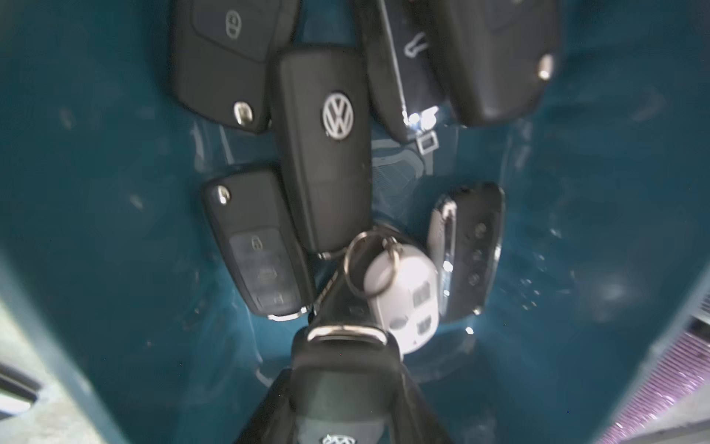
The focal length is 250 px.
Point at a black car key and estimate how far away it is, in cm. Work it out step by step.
Pixel: (245, 205)
Edges: (233, 175), (287, 319)
Size in pixels = sqrt((287 - 233)^2 + (319 - 175)^2) = 154 px
Actual size: about 6.3 cm
Distance = focal length * actual size / size in pixels = 250 * 6.3 / 154 = 10.2 cm
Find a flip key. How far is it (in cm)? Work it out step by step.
Pixel: (408, 94)
Edges: (367, 74), (428, 57)
Size in pixels = sqrt((428 - 367)^2 + (74 - 57)^2) = 63 px
Actual size: about 1.8 cm
Distance = focal length * actual size / size in pixels = 250 * 1.8 / 63 = 7.1 cm
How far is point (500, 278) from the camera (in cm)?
13.2
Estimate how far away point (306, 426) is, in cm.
7.3
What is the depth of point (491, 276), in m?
0.118
